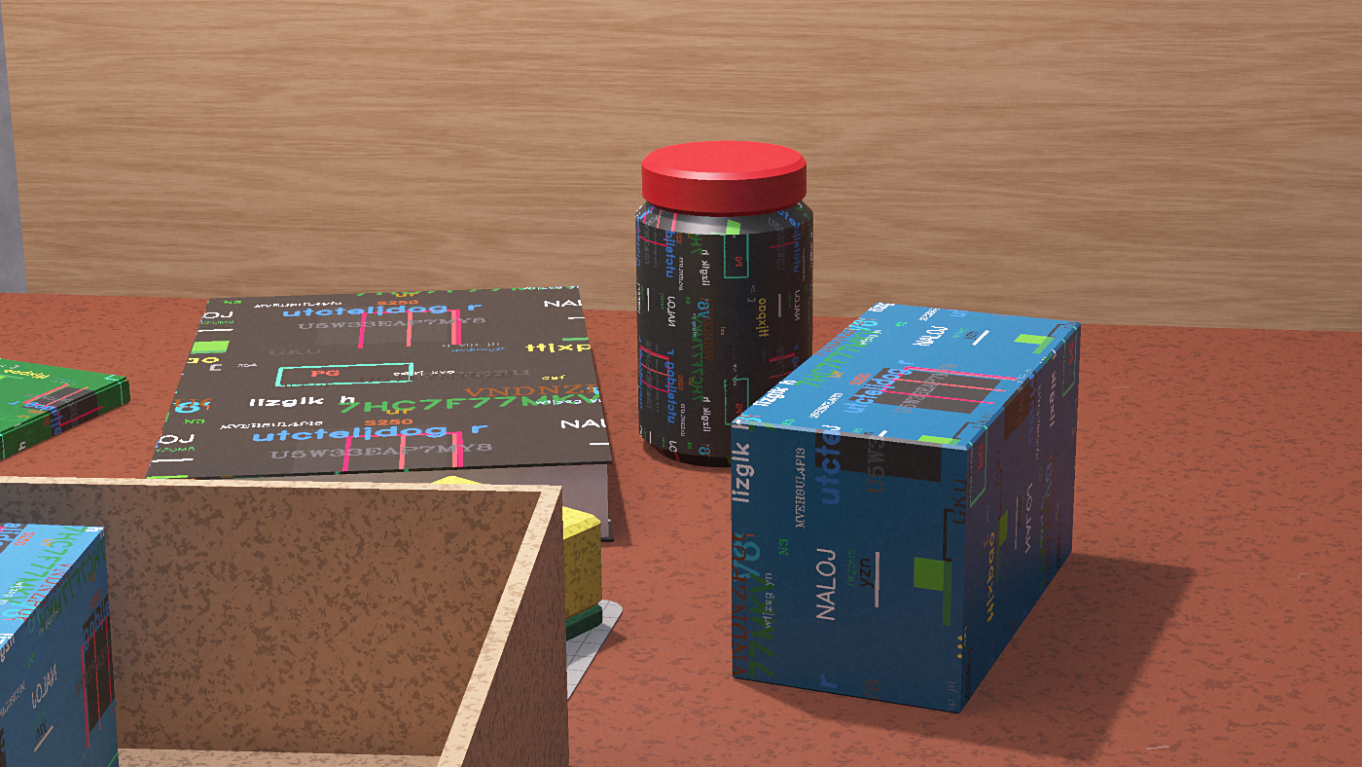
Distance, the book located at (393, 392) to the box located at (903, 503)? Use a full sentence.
In the real scene, the book located at (393, 392) and the box located at (903, 503) are separated by 0.254 metres, point to point.
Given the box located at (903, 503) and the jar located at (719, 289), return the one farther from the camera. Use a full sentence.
Out of the box located at (903, 503) and the jar located at (719, 289), the one further from the camera is the jar.
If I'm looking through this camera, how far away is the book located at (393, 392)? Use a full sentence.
The book located at (393, 392) appears at a camera distance of 0.834 metres.
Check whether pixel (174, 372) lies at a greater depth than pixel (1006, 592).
Yes
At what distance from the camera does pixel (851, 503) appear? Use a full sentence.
Pixel (851, 503) lies at roughly 0.642 metres from the camera.
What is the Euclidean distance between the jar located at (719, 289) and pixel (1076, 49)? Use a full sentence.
The straight-line distance between the jar located at (719, 289) and pixel (1076, 49) is 0.348 metres.
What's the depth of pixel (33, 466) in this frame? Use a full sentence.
Pixel (33, 466) has a depth from the camera of 0.847 metres.
